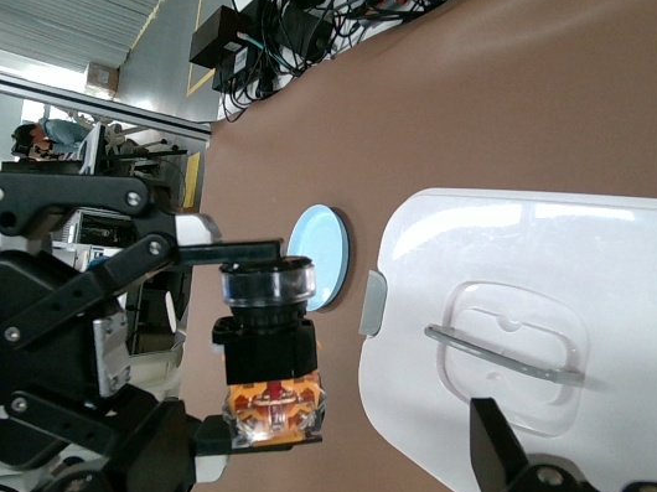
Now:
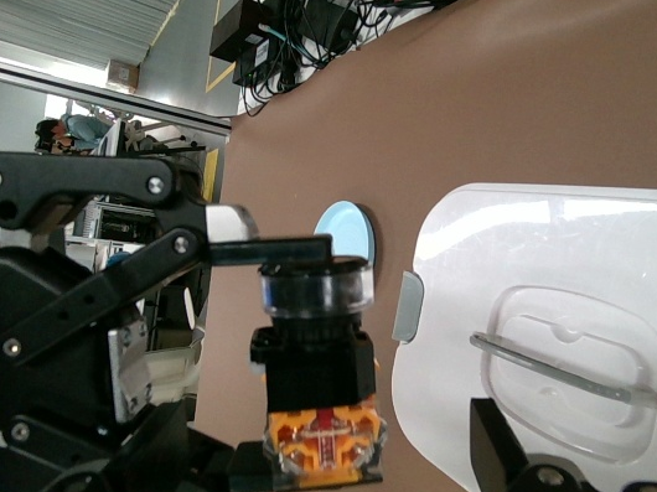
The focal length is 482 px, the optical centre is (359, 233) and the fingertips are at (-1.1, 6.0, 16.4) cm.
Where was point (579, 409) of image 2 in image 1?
[519, 390]
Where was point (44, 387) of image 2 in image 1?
[39, 367]
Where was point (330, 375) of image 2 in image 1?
[278, 354]
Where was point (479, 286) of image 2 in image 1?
[435, 283]
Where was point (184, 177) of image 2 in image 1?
[157, 191]
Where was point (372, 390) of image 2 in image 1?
[314, 367]
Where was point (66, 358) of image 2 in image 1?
[57, 343]
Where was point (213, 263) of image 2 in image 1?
[182, 264]
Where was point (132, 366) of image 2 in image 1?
[113, 350]
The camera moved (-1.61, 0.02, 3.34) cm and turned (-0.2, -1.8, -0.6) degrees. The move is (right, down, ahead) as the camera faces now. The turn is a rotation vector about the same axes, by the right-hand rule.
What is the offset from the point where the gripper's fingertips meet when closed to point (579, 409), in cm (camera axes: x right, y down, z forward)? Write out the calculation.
Same point in image 1: (519, 390)
Lens distortion: small
With the camera's turn undone = (519, 390) rotated by (0.2, 1.8, 0.6) degrees = (534, 392)
Parallax in x = 534 - 579 = -45 px
Pixels from centre = 534 - 359 = 175 px
Depth = (focal length * move right - pixels from centre * move ahead) / parallax = (482 * (-1.61) - 175 * 3.34) / (-45) = (-776.02 - 584.5) / (-45) = -1360.52 / (-45) = 30.2 cm
Right of the camera: about 13.9 cm
Down from the camera: about 11.2 cm
From the fingertips = (right, down, depth) - fingertips = (13.9, 11.2, 30.2) - (-1.1, 6.0, 16.4) = (15.0, 5.2, 13.8) cm
Between the fingers? no
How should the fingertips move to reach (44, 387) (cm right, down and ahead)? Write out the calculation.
Same point in image 1: (39, 367)
Lens distortion: small
With the camera's turn undone = (39, 367) rotated by (0.2, 1.8, 0.6) degrees = (59, 359)
Parallax in y = 359 - 387 = -28 px
Pixels from centre = 359 - 233 = 126 px
Depth = (focal length * move down - pixels from centre * move ahead) / parallax = (482 * 0.02 - 126 * 3.34) / (-28) = (9.64 - 420.84) / (-28) = -411.2 / (-28) = 14.7 cm
Right of the camera: about -9.8 cm
Down from the camera: about 4.8 cm
From the fingertips = (right, down, depth) - fingertips = (-9.8, 4.8, 14.7) - (-1.1, 6.0, 16.4) = (-8.7, -1.2, -1.7) cm
Between the fingers? no
